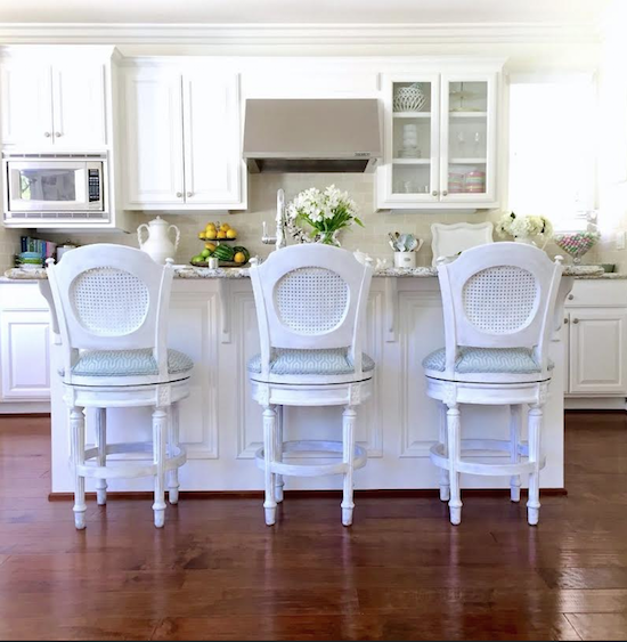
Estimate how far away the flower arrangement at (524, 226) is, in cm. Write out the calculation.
Edge pixels: (496, 223), (552, 230)
True span ≈ 38.2 cm
Apparent span = sqrt((552 - 496)^2 + (230 - 223)^2) = 56 px
Focal length ≈ 610 px
Distance = focal length * true span / apparent span = 610 * 38.2 / 56 = 416.1 cm
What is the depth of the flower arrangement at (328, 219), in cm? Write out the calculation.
Edge pixels: (285, 224), (363, 224)
True span ≈ 31.0 cm
Apparent span = 363 - 285 = 78 px
Distance = focal length * true span / apparent span = 610 * 31.0 / 78 = 242.4 cm
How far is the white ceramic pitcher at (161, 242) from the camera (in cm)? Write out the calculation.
Edge pixels: (158, 216), (158, 262)
True span ≈ 30.7 cm
Apparent span = 262 - 216 = 46 px
Distance = focal length * true span / apparent span = 610 * 30.7 / 46 = 407.1 cm
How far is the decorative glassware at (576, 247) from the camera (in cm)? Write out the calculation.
Edge pixels: (554, 239), (598, 239)
True span ≈ 30.8 cm
Apparent span = 598 - 554 = 44 px
Distance = focal length * true span / apparent span = 610 * 30.8 / 44 = 427.0 cm
